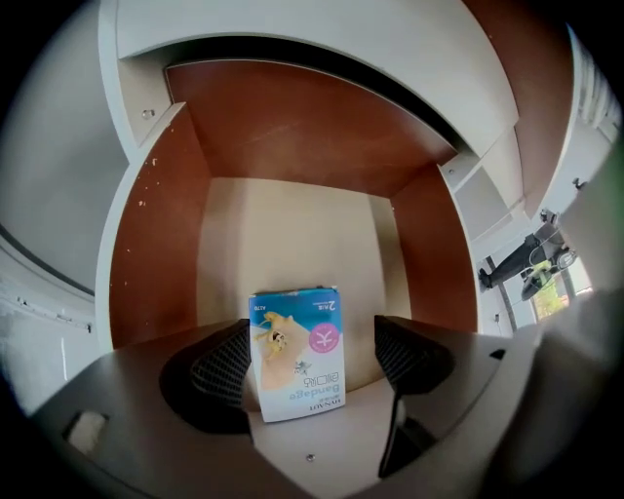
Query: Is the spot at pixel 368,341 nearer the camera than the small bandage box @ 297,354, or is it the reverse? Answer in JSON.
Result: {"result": "small bandage box @ 297,354"}
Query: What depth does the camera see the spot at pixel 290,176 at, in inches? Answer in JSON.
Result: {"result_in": 6.9}
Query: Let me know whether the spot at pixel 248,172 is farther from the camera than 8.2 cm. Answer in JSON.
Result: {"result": true}
